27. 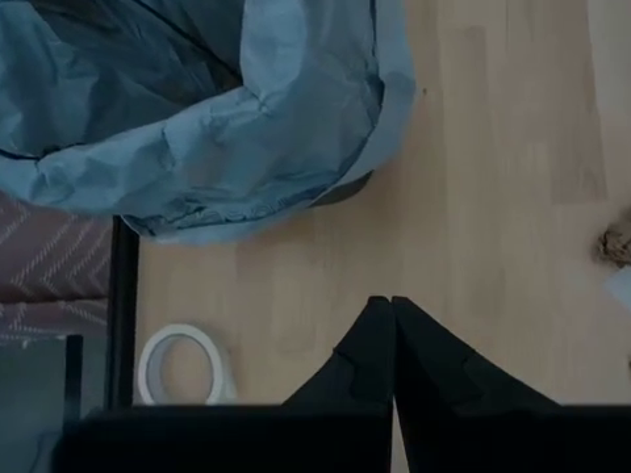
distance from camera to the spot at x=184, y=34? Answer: ~13.1 inches.
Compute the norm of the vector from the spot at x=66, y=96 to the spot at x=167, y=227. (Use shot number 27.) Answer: ~4.2 inches.
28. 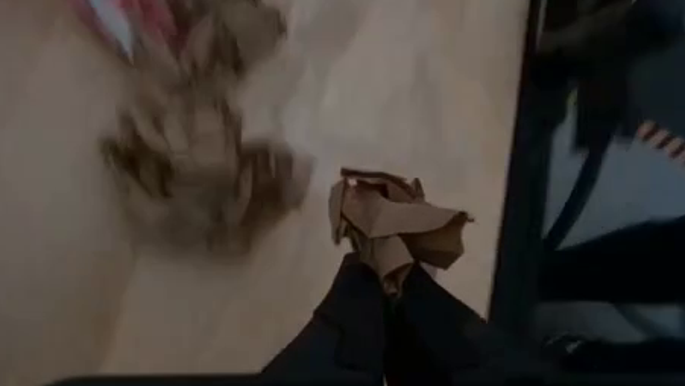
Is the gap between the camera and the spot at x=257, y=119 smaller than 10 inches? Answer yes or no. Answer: Yes.
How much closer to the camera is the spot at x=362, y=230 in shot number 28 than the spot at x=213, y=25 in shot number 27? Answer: 9.5 inches.
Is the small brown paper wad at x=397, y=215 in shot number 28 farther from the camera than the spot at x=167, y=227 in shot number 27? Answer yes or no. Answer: No.
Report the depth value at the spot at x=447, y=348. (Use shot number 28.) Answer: ~2.5 inches.
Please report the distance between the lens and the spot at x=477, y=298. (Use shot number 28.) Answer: ~6.9 inches.
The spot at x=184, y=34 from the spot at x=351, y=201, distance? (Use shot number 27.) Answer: ~7.7 inches.
